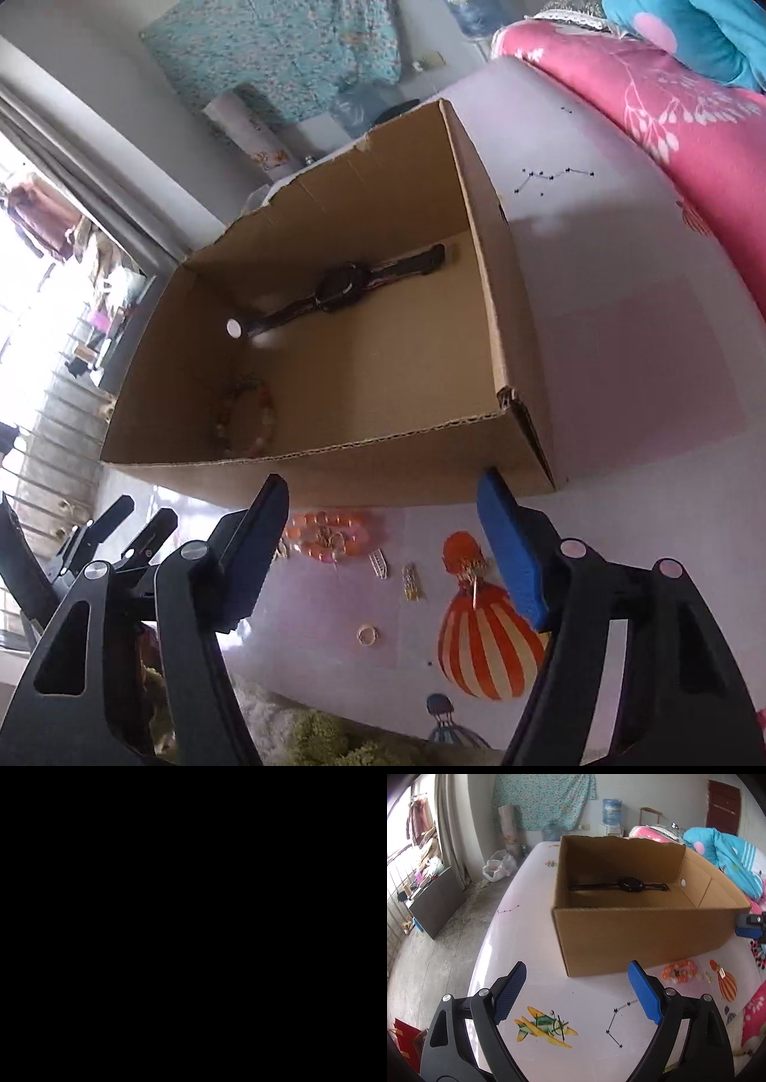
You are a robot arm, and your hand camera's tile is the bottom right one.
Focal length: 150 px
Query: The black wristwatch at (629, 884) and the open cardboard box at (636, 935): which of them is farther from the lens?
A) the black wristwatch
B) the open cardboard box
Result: A
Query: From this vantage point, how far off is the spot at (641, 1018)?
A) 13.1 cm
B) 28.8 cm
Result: A
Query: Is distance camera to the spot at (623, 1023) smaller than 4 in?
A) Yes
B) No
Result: B
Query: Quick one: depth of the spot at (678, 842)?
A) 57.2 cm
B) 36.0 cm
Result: A
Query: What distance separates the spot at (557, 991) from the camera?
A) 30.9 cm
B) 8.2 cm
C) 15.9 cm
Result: C
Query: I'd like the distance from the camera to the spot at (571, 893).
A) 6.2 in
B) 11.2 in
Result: B
